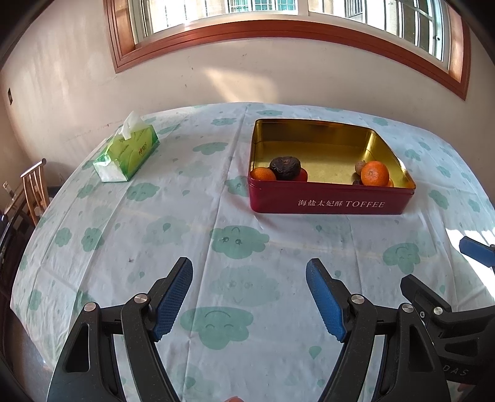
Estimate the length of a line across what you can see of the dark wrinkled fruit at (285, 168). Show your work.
Real span ≈ 3.9 cm
Edge pixels: (269, 168), (300, 168)
Span in the image = 300 − 269 = 31 px
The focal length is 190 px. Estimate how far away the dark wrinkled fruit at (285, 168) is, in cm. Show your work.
Distance = focal length × real span / span in the image = 190 × 3.9 / 31 = 23.9 cm
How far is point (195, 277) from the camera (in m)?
0.188
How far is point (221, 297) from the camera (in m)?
0.173
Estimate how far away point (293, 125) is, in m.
0.322
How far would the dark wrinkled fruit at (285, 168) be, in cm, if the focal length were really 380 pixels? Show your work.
Distance = focal length × real span / span in the image = 380 × 3.9 / 31 = 47.8 cm
